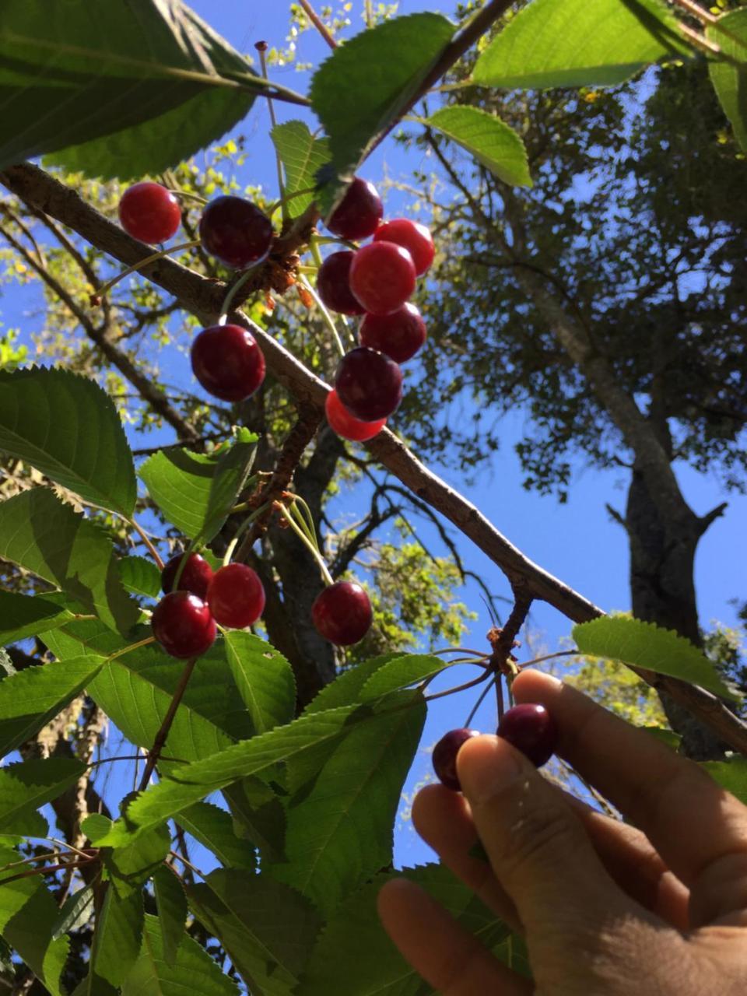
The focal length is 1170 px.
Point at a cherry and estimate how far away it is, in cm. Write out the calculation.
Location: (228, 362)
Edge pixels: (207, 329), (248, 397)
Span in the image = √((248 − 207)² + (397 − 329)²) = 79 px
Actual span ≈ 2.2 cm
Depth = focal length × actual span ÷ span in the image = 1170 × 2.2 ÷ 79 = 32.6 cm
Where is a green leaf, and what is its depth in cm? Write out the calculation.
Location: (351, 809)
Edge pixels: (305, 895), (411, 696)
Span in the image = √((411 − 305)² + (895 − 696)²) = 225 px
Actual span ≈ 6.9 cm
Depth = focal length × actual span ÷ span in the image = 1170 × 6.9 ÷ 225 = 35.9 cm
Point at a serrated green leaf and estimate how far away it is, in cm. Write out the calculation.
Location: (648, 650)
Edge pixels: (576, 626), (734, 696)
Span in the image = √((734 − 576)² + (696 − 626)²) = 173 px
Actual span ≈ 4.9 cm
Depth = focal length × actual span ÷ span in the image = 1170 × 4.9 ÷ 173 = 33.1 cm
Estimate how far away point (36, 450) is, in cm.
35.5
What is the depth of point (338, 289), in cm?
34.0
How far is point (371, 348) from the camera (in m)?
0.33
